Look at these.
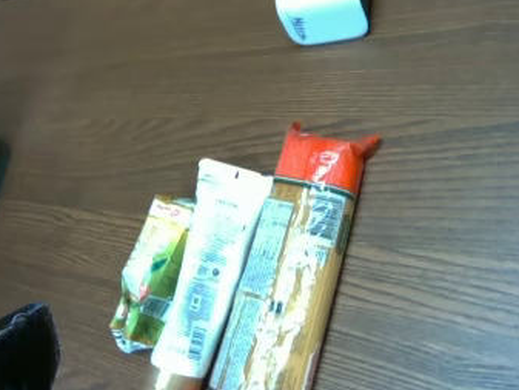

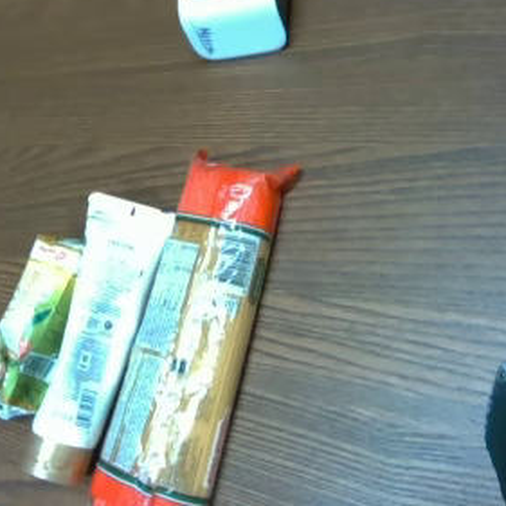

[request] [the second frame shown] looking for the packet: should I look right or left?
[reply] Left.
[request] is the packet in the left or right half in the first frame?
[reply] Left.
